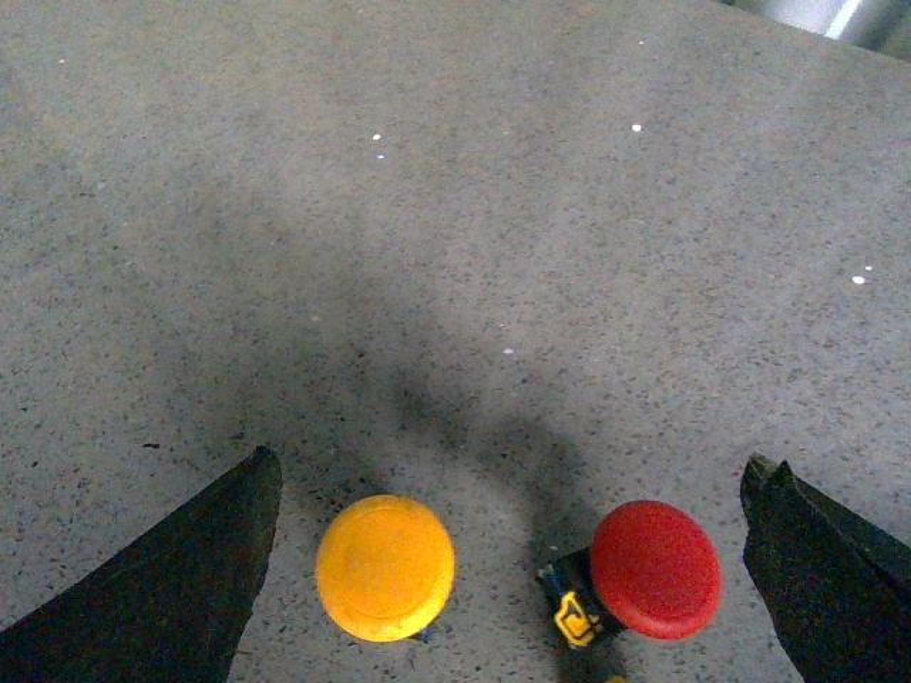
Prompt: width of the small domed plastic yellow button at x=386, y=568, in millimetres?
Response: Just about 37 millimetres.

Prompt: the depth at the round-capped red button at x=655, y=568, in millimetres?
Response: About 157 millimetres.

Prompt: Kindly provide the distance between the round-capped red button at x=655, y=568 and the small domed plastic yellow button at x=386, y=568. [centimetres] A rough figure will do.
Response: They're about 7 centimetres apart.

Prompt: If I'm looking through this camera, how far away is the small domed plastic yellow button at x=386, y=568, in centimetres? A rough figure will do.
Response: The small domed plastic yellow button at x=386, y=568 sits about 15 centimetres away.

